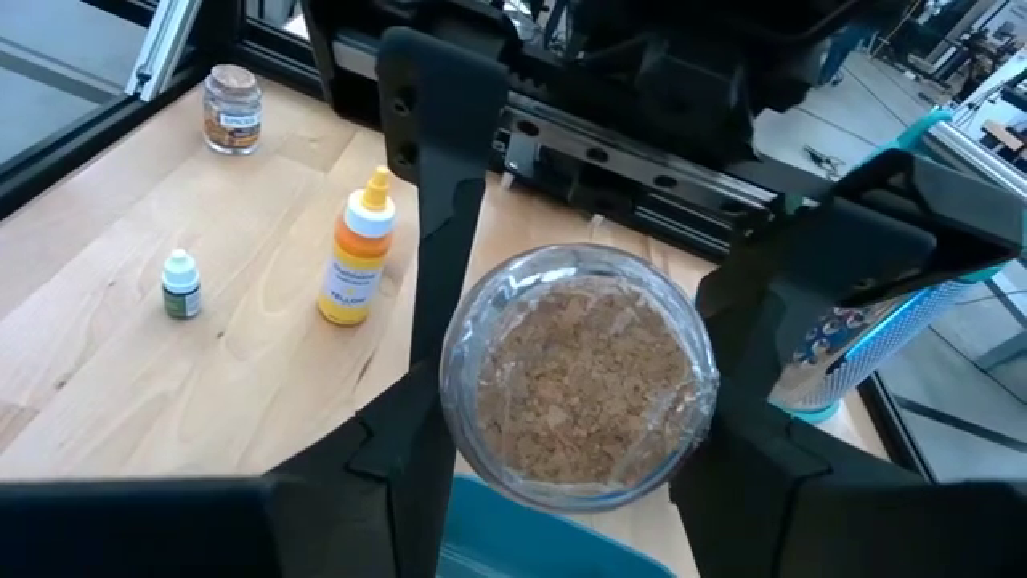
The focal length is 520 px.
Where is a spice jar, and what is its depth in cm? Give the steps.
Position in the image: (230, 85)
Edge pixels: (232, 65), (232, 153)
Size in pixels = 153 − 65 = 88 px
True size ≈ 6.7 cm
Depth = focal length × true size ÷ size in pixels = 520 × 6.7 ÷ 88 = 39.6 cm
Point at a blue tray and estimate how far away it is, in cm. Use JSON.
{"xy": [504, 540], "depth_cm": 26.9}
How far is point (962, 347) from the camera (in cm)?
268.7
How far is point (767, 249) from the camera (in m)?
0.134
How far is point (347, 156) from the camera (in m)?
0.479
